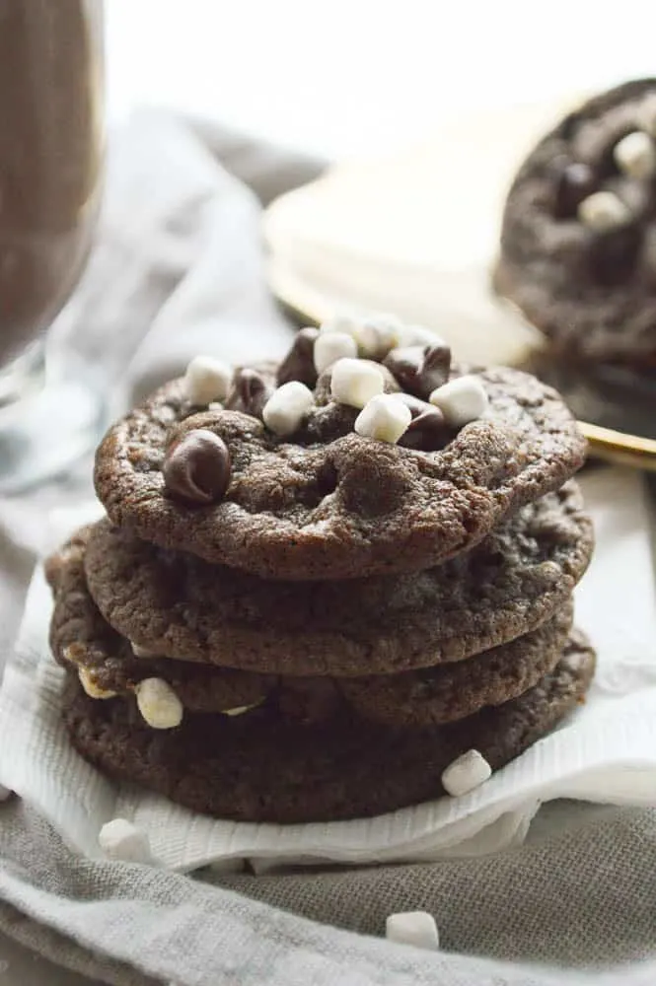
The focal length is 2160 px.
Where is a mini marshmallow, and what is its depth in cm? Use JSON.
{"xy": [461, 400], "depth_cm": 34.4}
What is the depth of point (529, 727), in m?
0.35
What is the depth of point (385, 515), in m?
0.33
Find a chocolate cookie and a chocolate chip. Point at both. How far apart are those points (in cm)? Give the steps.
Chocolate cookie: pixel (312, 752), depth ≈ 34.4 cm
Chocolate chip: pixel (197, 467), depth ≈ 33.0 cm
Gap in the image plane ≈ 4.8 cm
Depth gap = 34.4 - 33.0 = 1.4 cm
Total distance = sqrt(gap in the image plane^2 + depth gap^2) = sqrt(4.8^2 + 1.4^2) = 5.0 cm
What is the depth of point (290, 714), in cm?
34.5
